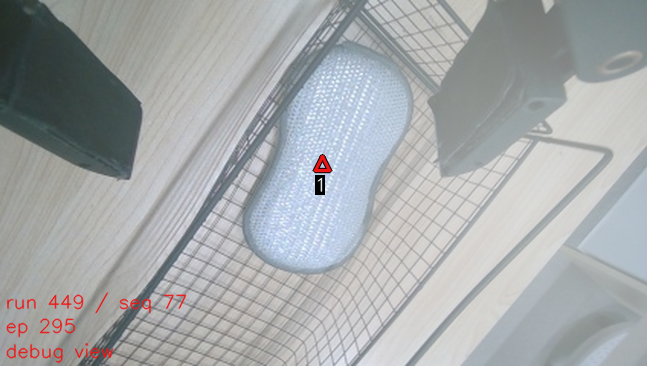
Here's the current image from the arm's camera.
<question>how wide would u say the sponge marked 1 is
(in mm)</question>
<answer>~84 millimetres</answer>
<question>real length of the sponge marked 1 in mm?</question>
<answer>~170 millimetres</answer>
